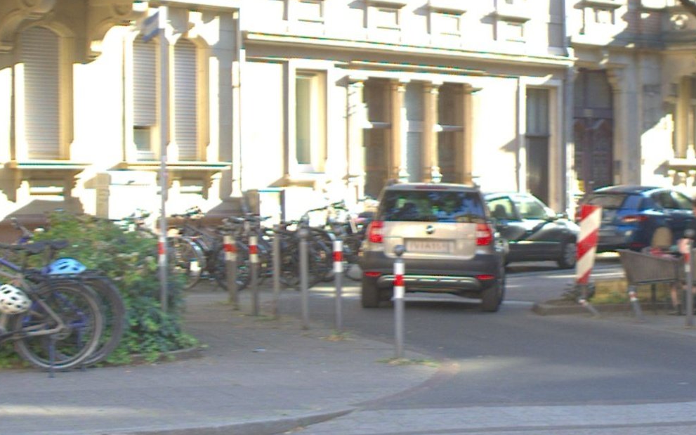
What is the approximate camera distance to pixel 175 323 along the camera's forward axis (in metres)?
20.1

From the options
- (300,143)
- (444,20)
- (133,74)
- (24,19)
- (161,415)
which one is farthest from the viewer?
(444,20)

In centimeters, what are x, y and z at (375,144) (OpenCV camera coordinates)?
(51, -135, 4472)

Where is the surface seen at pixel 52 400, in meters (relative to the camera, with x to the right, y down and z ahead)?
(-2.15, 1.32, 17.47)

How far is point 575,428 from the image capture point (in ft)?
54.9

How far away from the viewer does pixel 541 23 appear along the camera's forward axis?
50.0 metres

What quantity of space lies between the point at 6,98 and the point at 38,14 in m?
1.35

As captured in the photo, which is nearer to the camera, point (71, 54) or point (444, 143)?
point (71, 54)

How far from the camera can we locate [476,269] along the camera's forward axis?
98.9 ft

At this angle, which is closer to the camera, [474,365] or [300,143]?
[474,365]

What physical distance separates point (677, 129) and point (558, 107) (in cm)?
515

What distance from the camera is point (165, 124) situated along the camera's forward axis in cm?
4238

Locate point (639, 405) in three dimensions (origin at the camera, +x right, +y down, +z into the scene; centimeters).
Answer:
(214, 136, 1771)

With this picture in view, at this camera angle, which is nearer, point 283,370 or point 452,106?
point 283,370

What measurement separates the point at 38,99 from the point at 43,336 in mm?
18271

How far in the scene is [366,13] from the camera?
146 ft

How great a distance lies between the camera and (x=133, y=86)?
38.8m

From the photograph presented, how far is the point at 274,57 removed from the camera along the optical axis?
41.9 metres

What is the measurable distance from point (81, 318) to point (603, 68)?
35186 mm

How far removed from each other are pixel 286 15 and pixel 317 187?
3.05 m

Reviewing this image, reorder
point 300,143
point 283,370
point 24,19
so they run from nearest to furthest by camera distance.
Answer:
1. point 283,370
2. point 24,19
3. point 300,143

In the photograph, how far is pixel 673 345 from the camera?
23.7 metres

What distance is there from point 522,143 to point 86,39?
543 inches
